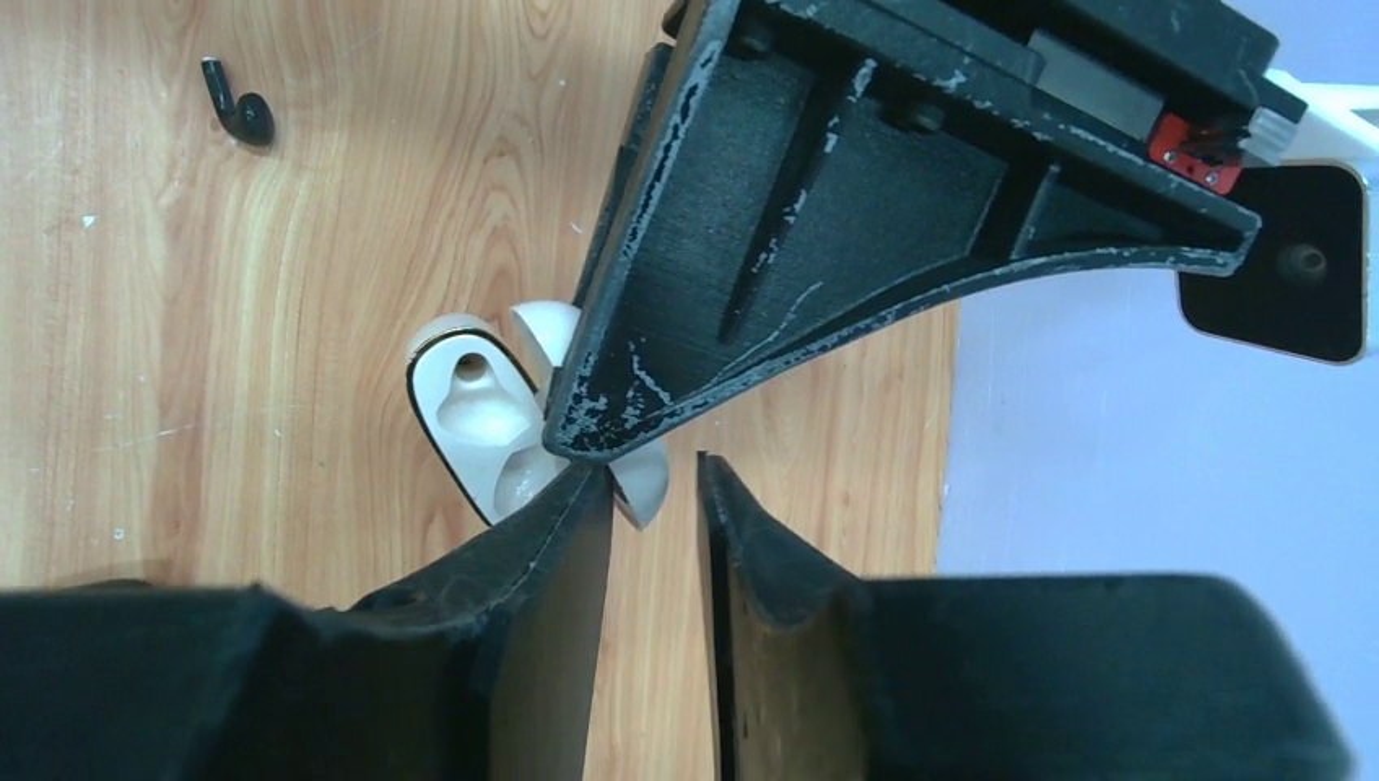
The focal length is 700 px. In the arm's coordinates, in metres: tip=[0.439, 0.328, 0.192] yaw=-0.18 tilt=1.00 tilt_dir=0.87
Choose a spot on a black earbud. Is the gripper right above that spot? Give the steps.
Black earbud: pixel (246, 117)
Spot straight below the gripper: (416, 414)
Error right in the image: about -0.057 m
Error up in the image: about 0.107 m
Image right, in the arm's axes = (cos(yaw), sin(yaw)) = (cos(-0.18), sin(-0.18)) = (0.984, -0.179)
Image up, in the arm's axes = (-sin(yaw), cos(yaw)) = (0.179, 0.984)
Move = error right * image right + error up * image up = -0.057 * (0.984, -0.179) + 0.107 * (0.179, 0.984) = (-0.037, 0.115) m
Target = tip + move = (0.439, 0.328) + (-0.037, 0.115) = (0.402, 0.443) m
Length of the move = sqrt((-0.037)^2 + 0.115^2) = 0.121 m
Lined up (within 0.02 m)? 0.121 >= 0.02, so no
